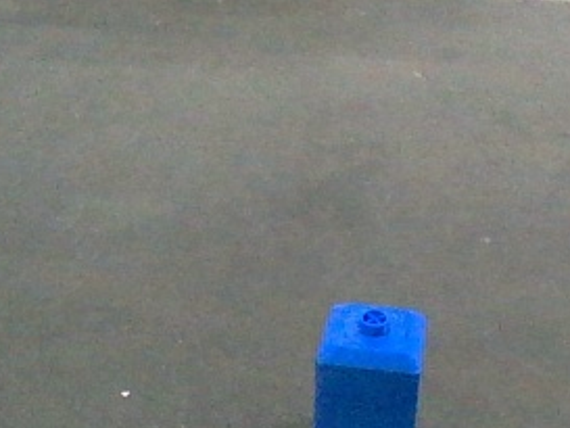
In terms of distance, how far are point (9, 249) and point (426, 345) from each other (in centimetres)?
29.0

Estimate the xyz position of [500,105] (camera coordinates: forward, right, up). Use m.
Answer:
(0.880, 0.225, 0.114)

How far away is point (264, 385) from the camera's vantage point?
441 millimetres

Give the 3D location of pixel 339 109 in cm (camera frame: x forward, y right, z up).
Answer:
(85.4, 5.5, 10.4)

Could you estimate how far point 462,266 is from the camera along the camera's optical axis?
559 millimetres

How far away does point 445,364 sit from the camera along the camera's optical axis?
455mm

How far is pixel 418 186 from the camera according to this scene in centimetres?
68.0

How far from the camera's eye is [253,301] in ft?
1.700

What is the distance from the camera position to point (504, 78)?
966 millimetres

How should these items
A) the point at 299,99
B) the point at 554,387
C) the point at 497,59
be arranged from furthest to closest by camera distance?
the point at 497,59 > the point at 299,99 > the point at 554,387

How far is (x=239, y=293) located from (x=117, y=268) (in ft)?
0.281

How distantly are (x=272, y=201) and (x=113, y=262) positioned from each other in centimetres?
14.0

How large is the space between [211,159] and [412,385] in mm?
418

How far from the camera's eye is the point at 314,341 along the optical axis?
1.570ft

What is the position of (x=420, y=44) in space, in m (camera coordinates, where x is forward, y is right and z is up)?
(1.080, 0.173, 0.214)

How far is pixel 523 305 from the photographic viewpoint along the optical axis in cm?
51.3

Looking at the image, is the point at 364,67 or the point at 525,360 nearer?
the point at 525,360

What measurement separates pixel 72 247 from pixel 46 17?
2.202 ft

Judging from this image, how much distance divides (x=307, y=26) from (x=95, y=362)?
0.781 m

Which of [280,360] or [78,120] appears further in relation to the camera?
[78,120]

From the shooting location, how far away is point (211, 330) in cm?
48.8

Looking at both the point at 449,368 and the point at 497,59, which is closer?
the point at 449,368

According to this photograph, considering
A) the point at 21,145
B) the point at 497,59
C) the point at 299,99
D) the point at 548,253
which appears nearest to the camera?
the point at 548,253
